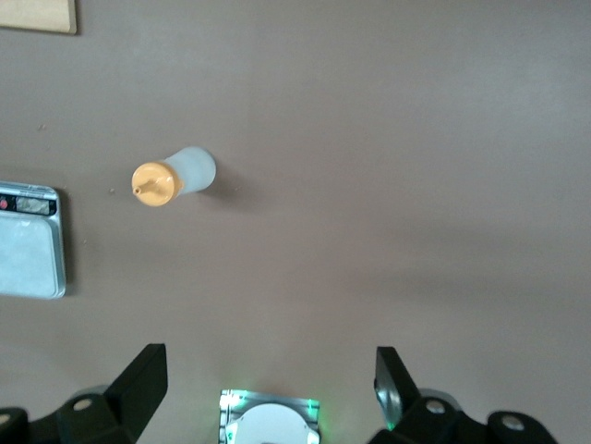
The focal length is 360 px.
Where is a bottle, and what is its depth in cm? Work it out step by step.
Position in the image: (187, 171)
Endpoints: (167, 158), (180, 194)
Apparent size = sqrt((180 - 167)**2 + (194 - 158)**2) = 38 px
Real size ~ 4.9 cm
Depth = focal length * real size / apparent size = 360 * 4.9 / 38 = 46.4 cm
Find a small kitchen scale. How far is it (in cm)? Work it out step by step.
Position in the image: (31, 249)
Endpoints: (32, 185), (32, 297)
Apparent size = 297 - 185 = 112 px
Real size ~ 19.8 cm
Depth = focal length * real size / apparent size = 360 * 19.8 / 112 = 63.6 cm
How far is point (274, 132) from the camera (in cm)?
56.5
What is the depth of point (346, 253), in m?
0.613
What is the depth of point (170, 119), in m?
0.567
